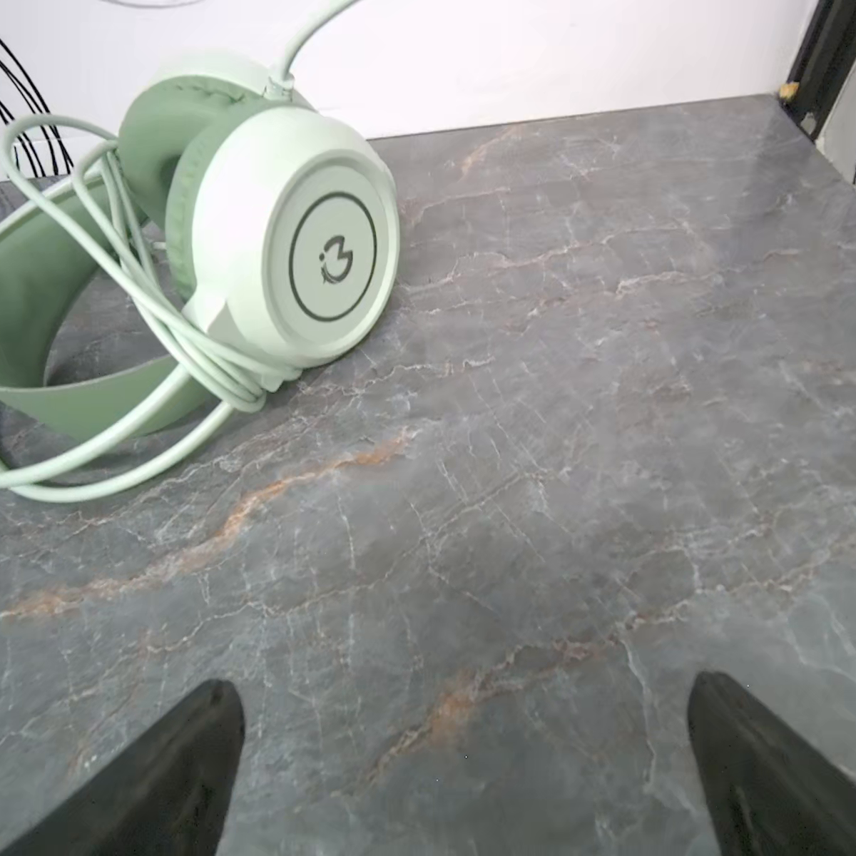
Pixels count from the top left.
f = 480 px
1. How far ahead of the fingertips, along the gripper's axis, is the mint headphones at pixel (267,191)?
Roughly 0.131 m
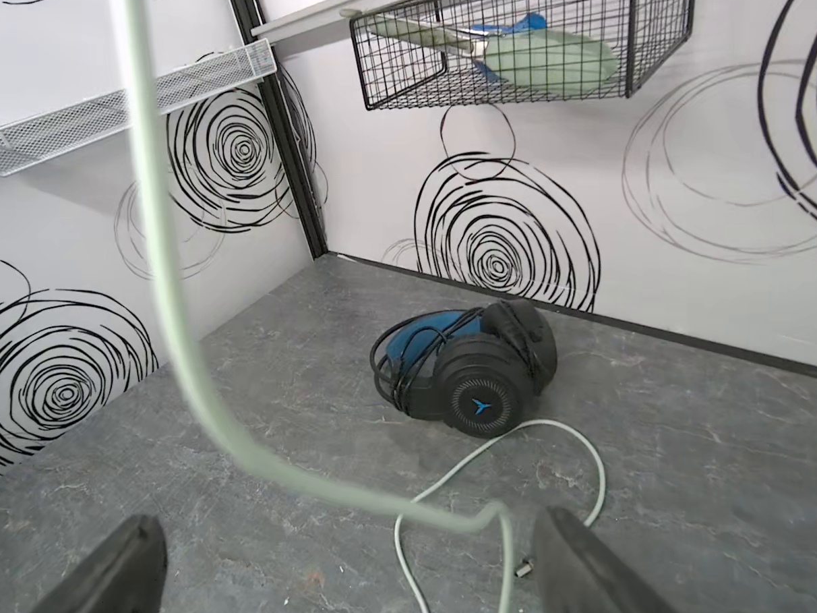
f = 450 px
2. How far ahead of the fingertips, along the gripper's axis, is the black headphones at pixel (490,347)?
Roughly 0.304 m
